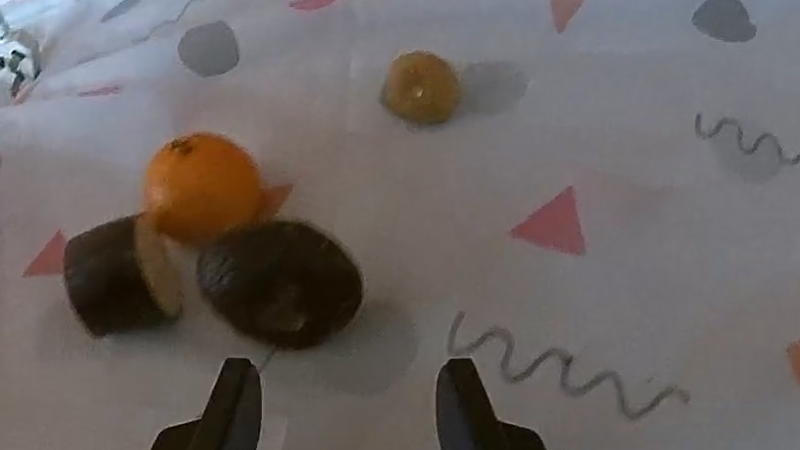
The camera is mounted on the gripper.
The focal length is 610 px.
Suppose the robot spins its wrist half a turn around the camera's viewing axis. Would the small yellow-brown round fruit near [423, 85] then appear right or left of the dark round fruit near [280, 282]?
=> Left
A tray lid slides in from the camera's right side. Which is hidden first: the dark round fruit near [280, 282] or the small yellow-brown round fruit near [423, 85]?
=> The small yellow-brown round fruit
